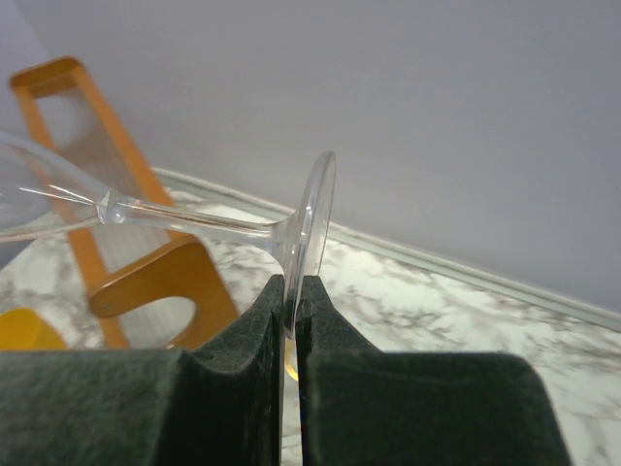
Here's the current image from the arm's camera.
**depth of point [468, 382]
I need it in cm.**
Around 3.3 cm

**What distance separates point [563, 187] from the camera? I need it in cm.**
Around 47.5 cm

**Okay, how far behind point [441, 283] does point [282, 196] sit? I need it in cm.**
Around 13.0 cm

